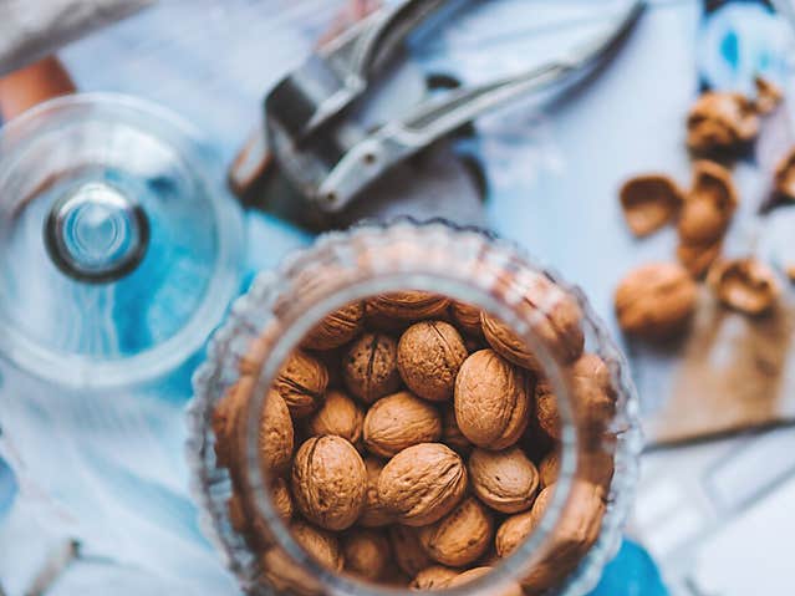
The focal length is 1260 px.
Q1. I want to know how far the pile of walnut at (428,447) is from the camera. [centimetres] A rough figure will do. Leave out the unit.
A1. 42

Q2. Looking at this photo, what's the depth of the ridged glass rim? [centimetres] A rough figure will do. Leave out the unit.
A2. 43

